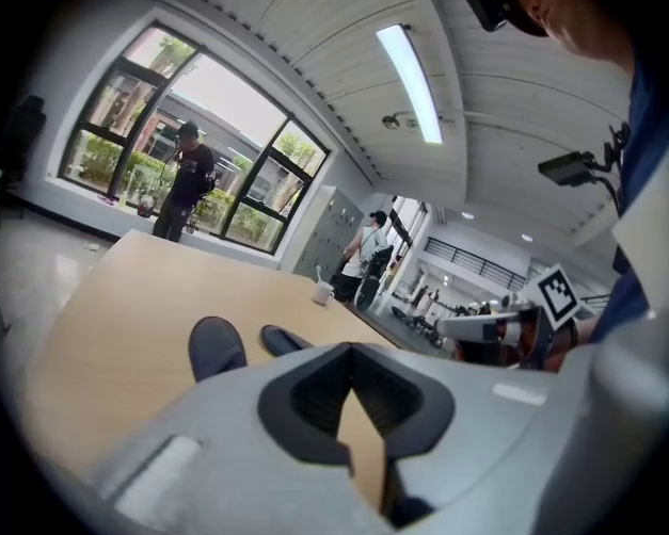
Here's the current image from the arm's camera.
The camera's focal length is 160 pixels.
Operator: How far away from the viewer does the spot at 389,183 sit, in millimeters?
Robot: 2893
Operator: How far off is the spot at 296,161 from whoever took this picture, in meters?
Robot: 2.24
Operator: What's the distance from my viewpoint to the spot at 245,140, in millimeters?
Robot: 1651
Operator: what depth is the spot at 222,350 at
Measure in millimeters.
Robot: 234
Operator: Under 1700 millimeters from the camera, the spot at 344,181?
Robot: No.
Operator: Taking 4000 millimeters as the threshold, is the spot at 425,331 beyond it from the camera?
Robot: No.
